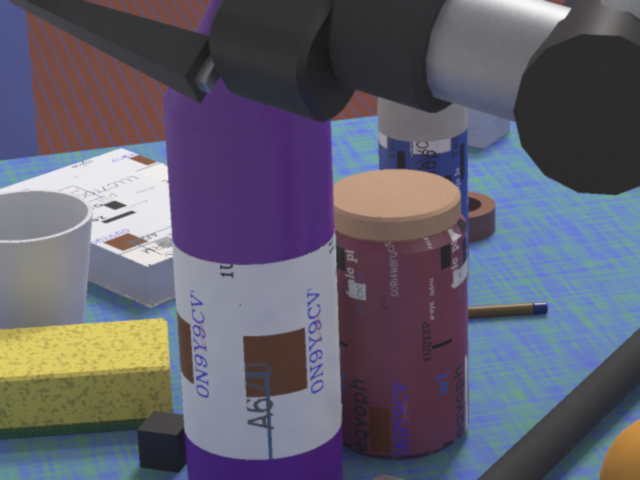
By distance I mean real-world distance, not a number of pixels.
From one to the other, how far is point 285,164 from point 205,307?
93mm

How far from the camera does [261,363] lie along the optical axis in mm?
1199

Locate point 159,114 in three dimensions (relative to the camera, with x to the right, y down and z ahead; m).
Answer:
(-0.305, -0.239, 4.292)

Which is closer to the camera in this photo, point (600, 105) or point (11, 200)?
point (600, 105)

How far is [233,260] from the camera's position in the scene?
1177 mm

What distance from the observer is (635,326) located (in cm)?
145.3

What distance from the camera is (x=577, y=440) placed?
1.289 meters

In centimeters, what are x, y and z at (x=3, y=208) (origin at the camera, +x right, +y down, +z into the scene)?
(-20.5, -2.0, 146.5)

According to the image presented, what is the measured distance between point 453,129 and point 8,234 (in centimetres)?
29.8

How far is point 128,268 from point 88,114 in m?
2.823

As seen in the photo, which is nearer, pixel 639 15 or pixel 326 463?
pixel 639 15

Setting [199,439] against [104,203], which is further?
[104,203]

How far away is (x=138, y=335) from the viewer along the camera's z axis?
137.1 cm

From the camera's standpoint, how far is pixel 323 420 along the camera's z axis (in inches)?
48.44

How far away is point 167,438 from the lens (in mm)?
1287

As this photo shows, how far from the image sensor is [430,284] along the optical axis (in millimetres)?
1254

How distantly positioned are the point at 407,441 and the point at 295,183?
0.198 metres
